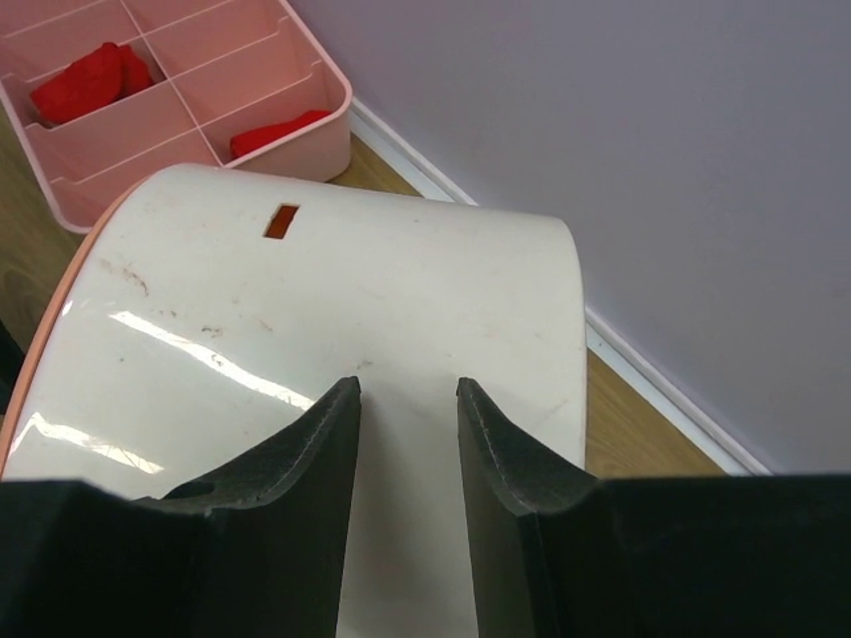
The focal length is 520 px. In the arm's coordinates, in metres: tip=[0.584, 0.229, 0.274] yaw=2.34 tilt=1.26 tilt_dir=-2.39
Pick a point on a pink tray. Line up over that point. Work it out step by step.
Pink tray: pixel (237, 65)
Where the gripper would land: (407, 390)
Offset right in the picture ~ -0.152 m
Offset up in the picture ~ 0.342 m
Picture right, in the arm's axes = (cos(yaw), sin(yaw)) = (cos(2.34), sin(2.34)) = (-0.696, 0.718)
Picture up, in the arm's axes = (-sin(yaw), cos(yaw)) = (-0.718, -0.696)
Move = offset right * picture right + offset up * picture up = -0.152 * (-0.696, 0.718) + 0.342 * (-0.718, -0.696) = (-0.140, -0.347) m
Goal = tip + move = (0.584, 0.229) + (-0.140, -0.347) = (0.444, -0.118) m
Distance to move = sqrt((-0.140)**2 + (-0.347)**2) = 0.374 m
Already lined up (within 0.02 m)? 0.374 >= 0.02, so no
